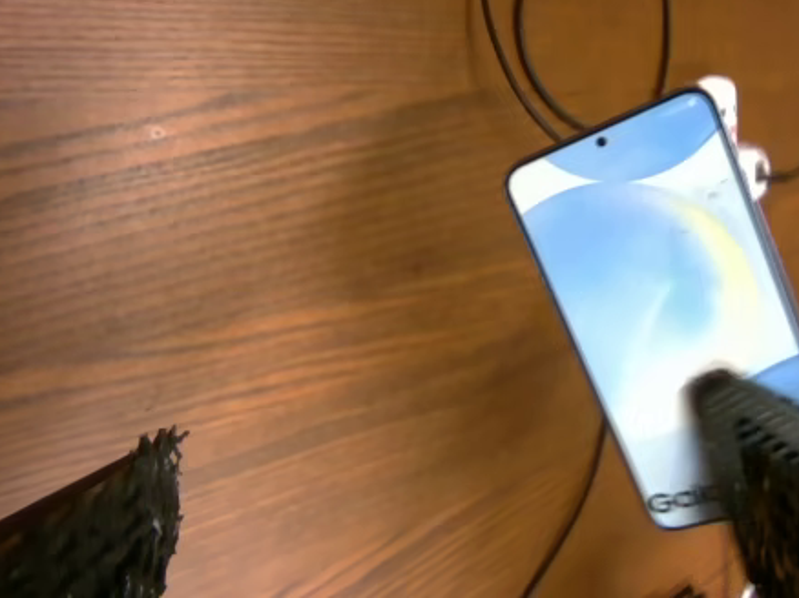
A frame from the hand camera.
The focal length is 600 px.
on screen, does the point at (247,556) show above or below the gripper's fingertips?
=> below
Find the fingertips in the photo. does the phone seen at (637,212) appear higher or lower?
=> higher
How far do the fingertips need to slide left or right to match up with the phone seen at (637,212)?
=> right: 2.3 inches
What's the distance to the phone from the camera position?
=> 7.8 inches
